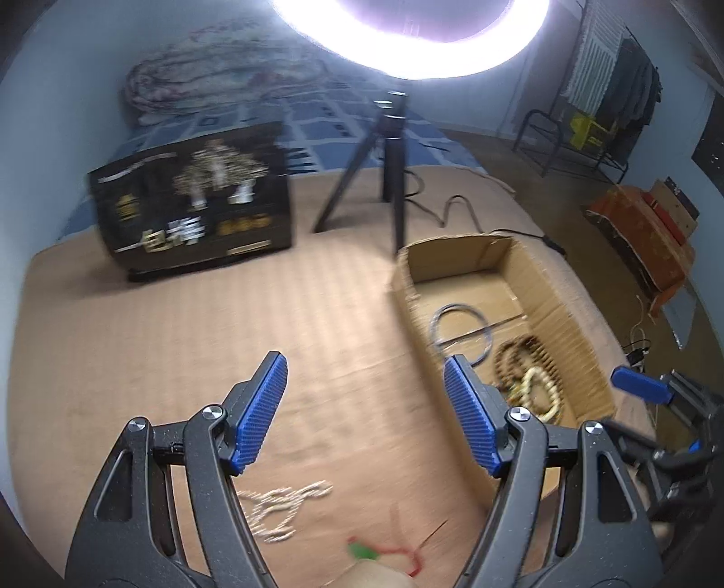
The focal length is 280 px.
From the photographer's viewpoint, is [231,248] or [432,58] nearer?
[432,58]

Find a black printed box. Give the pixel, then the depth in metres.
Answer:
[195,208], 0.247 metres

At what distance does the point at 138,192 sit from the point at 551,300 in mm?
467

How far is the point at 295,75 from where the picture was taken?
2.383ft

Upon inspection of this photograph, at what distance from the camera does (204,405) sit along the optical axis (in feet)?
0.680

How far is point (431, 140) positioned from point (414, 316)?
1.918ft

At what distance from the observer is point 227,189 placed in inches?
9.91

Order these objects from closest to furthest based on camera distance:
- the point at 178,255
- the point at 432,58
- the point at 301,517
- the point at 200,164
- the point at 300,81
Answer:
the point at 301,517 → the point at 432,58 → the point at 200,164 → the point at 178,255 → the point at 300,81

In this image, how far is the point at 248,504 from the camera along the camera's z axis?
0.161 m

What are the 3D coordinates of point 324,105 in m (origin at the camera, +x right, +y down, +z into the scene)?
(-0.119, -0.560, 0.730)

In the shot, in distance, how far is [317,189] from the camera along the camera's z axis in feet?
1.341

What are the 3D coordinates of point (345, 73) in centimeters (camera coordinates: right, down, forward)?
(-8.7, -107.6, 111.3)

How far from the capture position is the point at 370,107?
2.513ft

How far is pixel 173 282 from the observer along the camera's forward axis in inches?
10.95

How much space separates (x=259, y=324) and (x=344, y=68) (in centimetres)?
141.2

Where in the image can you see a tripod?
(389,163)

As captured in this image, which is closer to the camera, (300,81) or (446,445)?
(446,445)

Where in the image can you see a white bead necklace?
(283, 509)

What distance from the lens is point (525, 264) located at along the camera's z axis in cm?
29.8

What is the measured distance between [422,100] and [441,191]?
4.577 feet
